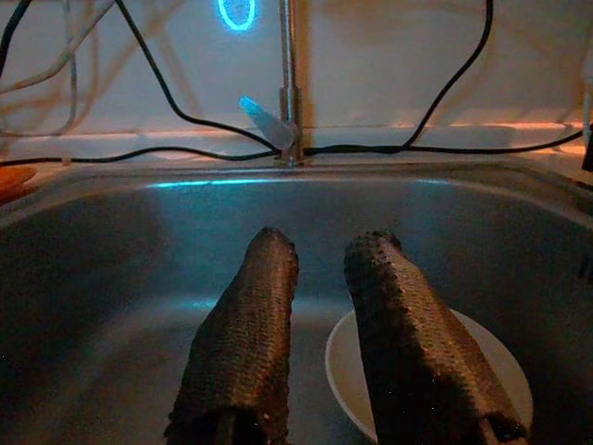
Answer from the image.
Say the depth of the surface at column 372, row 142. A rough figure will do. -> Approximately 51 centimeters
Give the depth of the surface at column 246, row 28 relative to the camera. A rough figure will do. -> Approximately 46 centimeters
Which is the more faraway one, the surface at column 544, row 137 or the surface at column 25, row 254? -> The surface at column 544, row 137
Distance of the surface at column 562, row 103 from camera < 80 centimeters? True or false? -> True
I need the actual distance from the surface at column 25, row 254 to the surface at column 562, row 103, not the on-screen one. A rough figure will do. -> Approximately 63 centimeters
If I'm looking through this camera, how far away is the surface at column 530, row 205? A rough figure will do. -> Approximately 35 centimeters
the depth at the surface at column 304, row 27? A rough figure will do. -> Approximately 45 centimeters
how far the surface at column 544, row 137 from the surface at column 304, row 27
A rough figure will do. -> Approximately 34 centimeters
